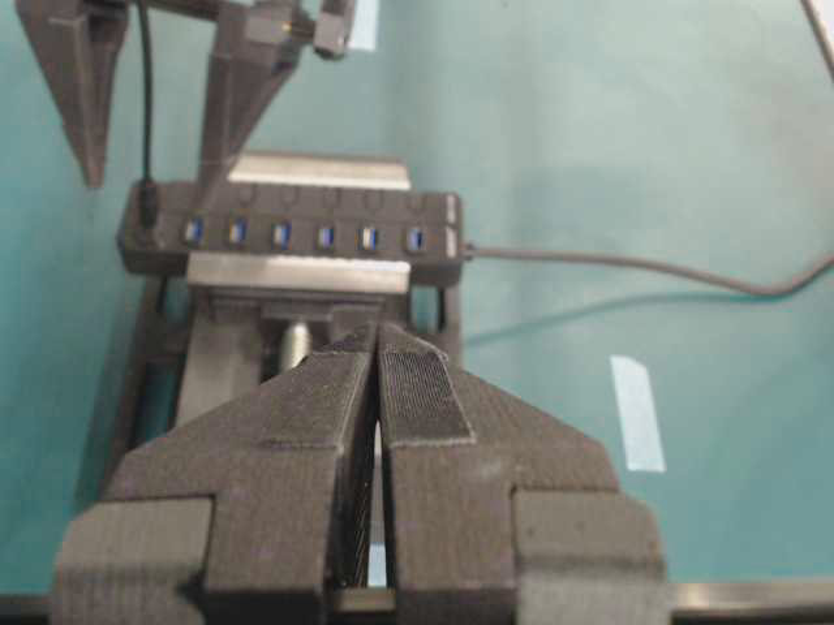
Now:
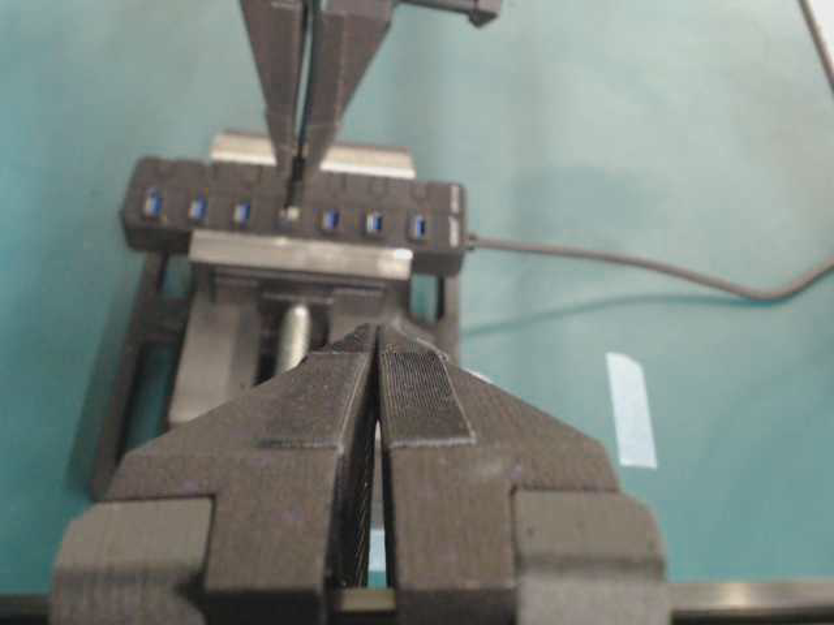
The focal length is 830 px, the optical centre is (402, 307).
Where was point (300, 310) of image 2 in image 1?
[299, 328]
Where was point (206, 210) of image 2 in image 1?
[202, 231]
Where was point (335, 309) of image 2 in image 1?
[335, 325]
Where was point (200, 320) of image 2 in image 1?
[200, 342]
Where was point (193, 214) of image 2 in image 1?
[189, 236]
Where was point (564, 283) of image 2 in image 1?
[565, 287]
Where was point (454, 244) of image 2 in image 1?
[451, 254]
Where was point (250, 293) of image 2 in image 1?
[249, 313]
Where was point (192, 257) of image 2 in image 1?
[190, 279]
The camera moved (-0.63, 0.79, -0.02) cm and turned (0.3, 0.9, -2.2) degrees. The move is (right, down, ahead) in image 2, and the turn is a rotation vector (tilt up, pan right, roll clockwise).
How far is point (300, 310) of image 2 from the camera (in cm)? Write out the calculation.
In image 1: (299, 328)
Lens distortion: small
With the camera's turn undone = (299, 328) rotated by (-0.3, -0.9, 2.2) degrees = (285, 328)
Shift in y = 328 - 310 = 18 px
Pixels from centre = 328 - 307 = 21 px
Depth = (focal length * move down - pixels from centre * move ahead) / shift = (830 * 0.79 - 21 * (-0.02)) / 18 = (655.7 - (-0.42)) / 18 = 656.12 / 18 = 36.5 cm
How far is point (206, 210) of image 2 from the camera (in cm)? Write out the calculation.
In image 1: (202, 231)
Lens distortion: small
With the camera's turn undone = (202, 231) rotated by (-0.3, -0.9, 2.2) degrees = (191, 227)
Shift in y = 227 - 210 = 17 px
Pixels from centre = 227 - 307 = -80 px
Depth = (focal length * move down - pixels from centre * move ahead) / shift = (830 * 0.79 - (-80) * (-0.02)) / 17 = (655.7 - 1.6) / 17 = 654.1 / 17 = 38.5 cm
